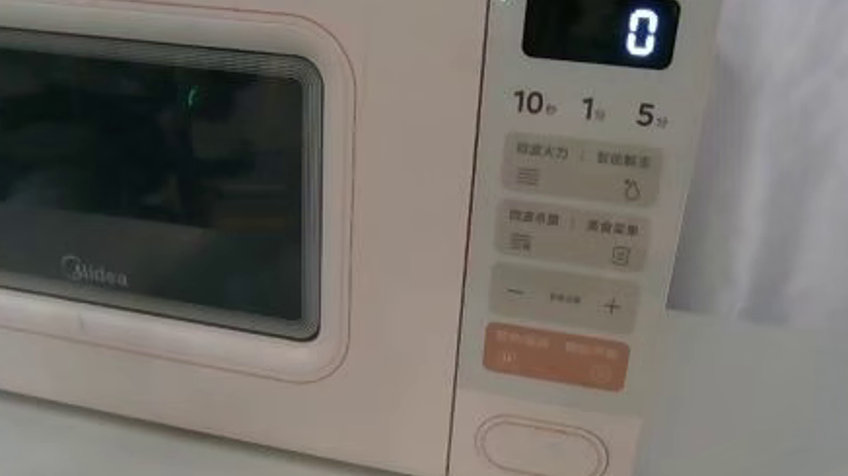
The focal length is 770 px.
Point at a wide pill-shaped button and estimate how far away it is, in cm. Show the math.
Location: (545, 447)
Endpoints: (475, 438), (607, 460)
Size in the image = sqrt((607 - 475)^2 + (460 - 438)^2) = 134 px
Physical size: about 5.8 cm
Distance from the camera = focal length * physical size / size in the image = 770 * 5.8 / 134 = 33.3 cm
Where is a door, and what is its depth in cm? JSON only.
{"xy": [92, 173], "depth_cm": 34.3}
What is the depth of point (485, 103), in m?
0.286
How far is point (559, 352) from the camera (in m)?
0.315
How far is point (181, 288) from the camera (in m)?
0.355
